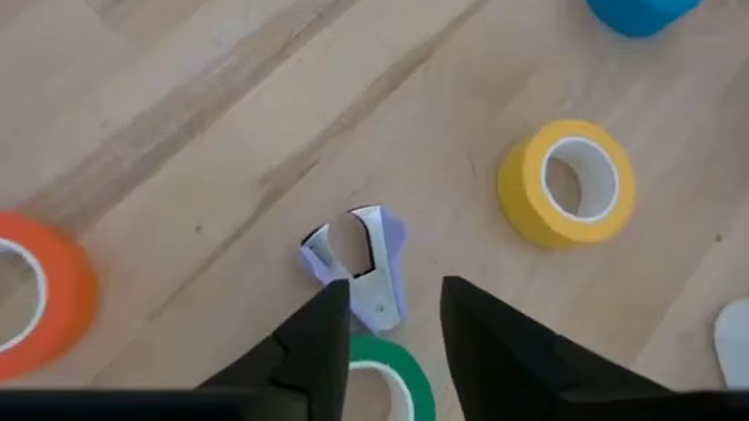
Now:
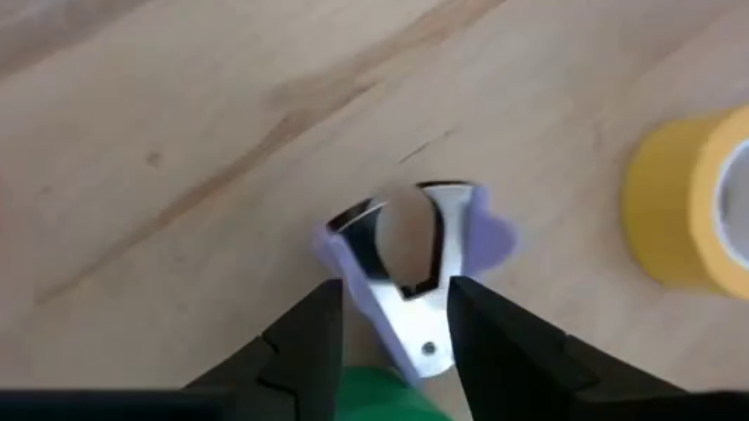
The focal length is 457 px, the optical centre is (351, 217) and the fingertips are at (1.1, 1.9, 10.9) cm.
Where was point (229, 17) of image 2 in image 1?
[230, 143]
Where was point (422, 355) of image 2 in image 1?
[376, 313]
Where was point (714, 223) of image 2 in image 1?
[547, 197]
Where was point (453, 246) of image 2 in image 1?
[377, 242]
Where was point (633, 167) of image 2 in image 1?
[499, 174]
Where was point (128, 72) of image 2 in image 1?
[179, 185]
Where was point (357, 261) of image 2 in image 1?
[320, 261]
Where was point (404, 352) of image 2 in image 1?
[363, 312]
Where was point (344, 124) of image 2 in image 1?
[304, 187]
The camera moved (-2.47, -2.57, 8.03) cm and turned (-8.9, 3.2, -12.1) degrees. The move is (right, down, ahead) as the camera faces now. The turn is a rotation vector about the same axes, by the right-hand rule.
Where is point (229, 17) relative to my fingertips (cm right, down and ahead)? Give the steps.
In image 1: (230, 143)
Lens distortion: small, but the shift is too small to rely on once the turn is undone
Depth by eye ≈ 11.6 cm
Right of the camera = (x - centre x) · depth / focal length = (229 - 351) · 11.6 / 457 = -3.1 cm
Down from the camera = (y - centre y) · depth / focal length = (17 - 217) · 11.6 / 457 = -5.1 cm
Offset = (right, down, depth) - fingertips = (-3.1, -5.1, 11.6) - (1.1, 1.9, 10.9) = (-4.2, -7.0, 0.7) cm
Is that point where the fingertips would close? no
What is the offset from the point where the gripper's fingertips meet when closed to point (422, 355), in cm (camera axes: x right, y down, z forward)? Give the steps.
In image 1: (376, 313)
Lens distortion: small
With the camera's turn undone = (376, 313) rotated by (8.9, -3.2, 12.1) degrees = (337, 241)
Shift in y = 241 - 355 = -114 px
Pixels from centre = 241 - 217 = 24 px
Depth = (focal length · move down - pixels from centre · move ahead) / shift = (457 · (-2.57) - 24 · 8.03) / (-114) = (-1174.49 - 192.72) / (-114) = -1367.21 / (-114) = 12.0 cm
Right of the camera = (x - centre x) · depth / focal length = (422 - 351) · 12.0 / 457 = 1.9 cm
Down from the camera = (y - centre y) · depth / focal length = (355 - 217) · 12.0 / 457 = 3.6 cm
Offset = (right, down, depth) - fingertips = (1.9, 3.6, 12.0) - (1.1, 1.9, 10.9) = (0.8, 1.7, 1.1) cm
Is that point where the fingertips would close? no
